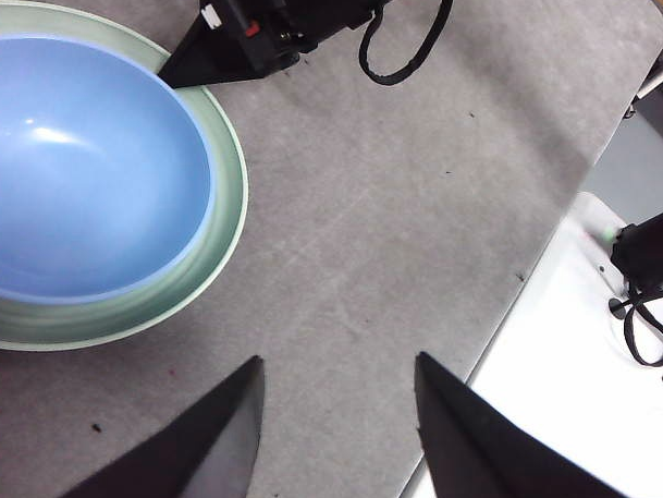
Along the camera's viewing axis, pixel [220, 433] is 0.089 metres out.
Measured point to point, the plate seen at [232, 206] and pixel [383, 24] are 0.273 metres apart.
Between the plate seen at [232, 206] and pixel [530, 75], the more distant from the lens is pixel [530, 75].
